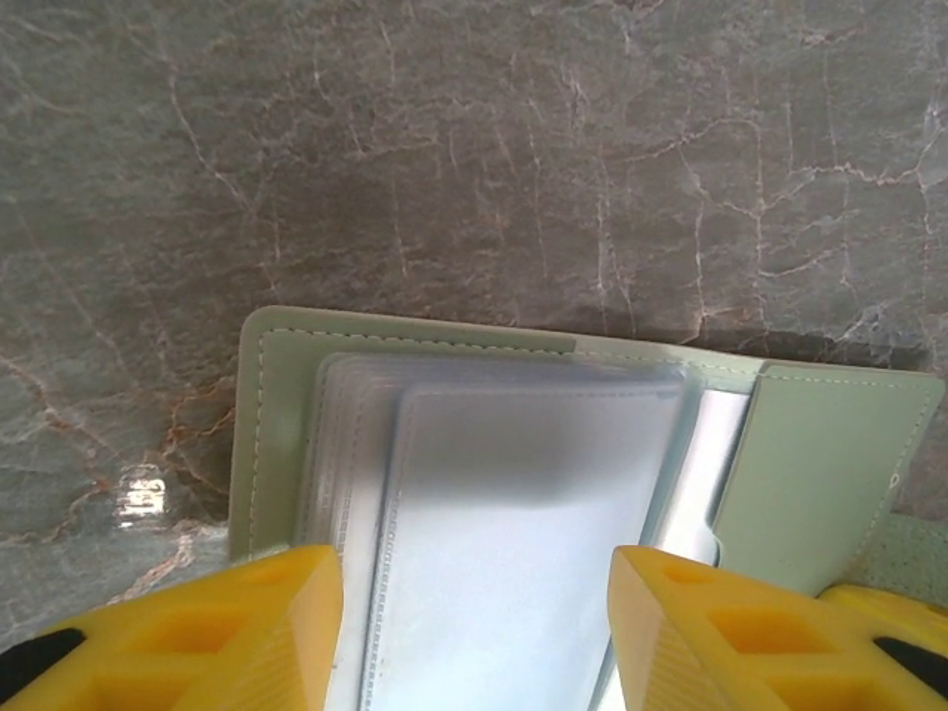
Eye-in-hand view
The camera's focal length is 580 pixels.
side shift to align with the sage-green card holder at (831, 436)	Right 8 centimetres.
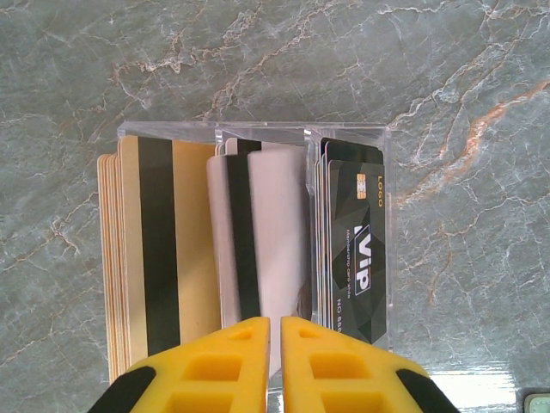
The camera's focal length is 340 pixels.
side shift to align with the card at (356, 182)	Right 3 centimetres.
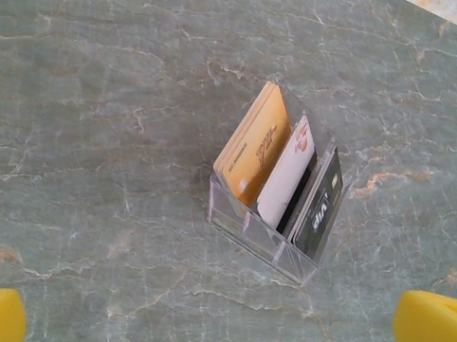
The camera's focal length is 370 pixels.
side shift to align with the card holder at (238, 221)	Right 2 centimetres.
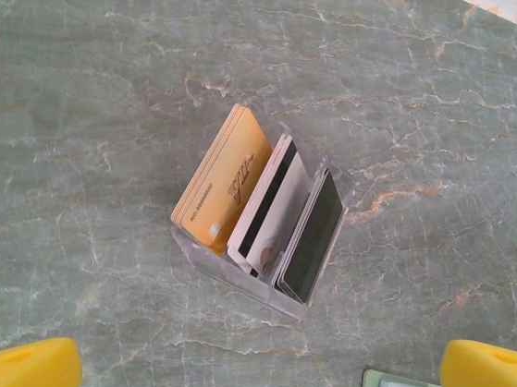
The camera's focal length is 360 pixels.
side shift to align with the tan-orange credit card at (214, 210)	Left 3 centimetres.
